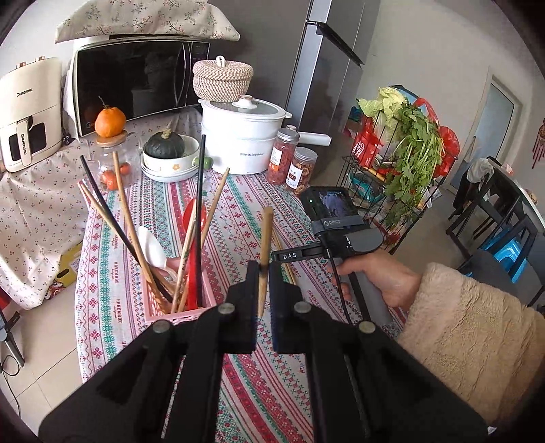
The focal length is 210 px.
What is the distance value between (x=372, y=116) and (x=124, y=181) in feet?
2.113

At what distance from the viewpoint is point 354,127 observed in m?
2.410

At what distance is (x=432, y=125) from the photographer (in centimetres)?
32.6

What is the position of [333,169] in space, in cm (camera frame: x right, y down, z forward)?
(50.8, -32.8, 143.8)

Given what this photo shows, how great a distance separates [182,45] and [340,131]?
1.142 m

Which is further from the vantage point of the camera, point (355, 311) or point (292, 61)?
point (292, 61)

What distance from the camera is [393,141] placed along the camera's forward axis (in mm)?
450

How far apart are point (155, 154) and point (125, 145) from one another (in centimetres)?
8.7

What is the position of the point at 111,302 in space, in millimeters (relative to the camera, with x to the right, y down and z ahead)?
(-234, 136, 240)

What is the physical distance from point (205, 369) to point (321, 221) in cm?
23.5

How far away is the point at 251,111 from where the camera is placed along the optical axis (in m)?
0.482

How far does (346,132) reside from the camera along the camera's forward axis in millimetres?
2457

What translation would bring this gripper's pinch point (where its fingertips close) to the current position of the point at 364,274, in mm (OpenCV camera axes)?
(132, 42, 110)

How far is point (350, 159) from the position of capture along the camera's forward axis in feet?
1.924

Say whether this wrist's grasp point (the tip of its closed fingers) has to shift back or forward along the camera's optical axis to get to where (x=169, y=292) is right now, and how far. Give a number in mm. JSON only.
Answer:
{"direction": "forward", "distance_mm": 93}

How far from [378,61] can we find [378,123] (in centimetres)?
263.3

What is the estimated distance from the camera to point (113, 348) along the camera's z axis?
0.190m

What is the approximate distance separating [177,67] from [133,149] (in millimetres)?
306

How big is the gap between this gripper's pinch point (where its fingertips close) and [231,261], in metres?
0.238

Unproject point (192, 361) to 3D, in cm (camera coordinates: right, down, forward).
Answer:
(-2.2, 4.6, 5.1)

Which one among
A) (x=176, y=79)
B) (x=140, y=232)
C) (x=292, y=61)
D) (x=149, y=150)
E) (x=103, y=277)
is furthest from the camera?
(x=292, y=61)

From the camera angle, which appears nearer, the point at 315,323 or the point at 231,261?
the point at 315,323

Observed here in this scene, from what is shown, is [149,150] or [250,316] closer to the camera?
[250,316]

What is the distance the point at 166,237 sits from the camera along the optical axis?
36.1cm

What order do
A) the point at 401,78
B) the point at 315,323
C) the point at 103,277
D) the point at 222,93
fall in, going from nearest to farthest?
the point at 315,323 < the point at 103,277 < the point at 222,93 < the point at 401,78

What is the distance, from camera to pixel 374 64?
198.9 cm

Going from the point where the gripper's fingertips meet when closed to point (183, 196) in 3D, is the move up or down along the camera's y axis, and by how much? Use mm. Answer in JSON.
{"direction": "up", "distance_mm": 76}
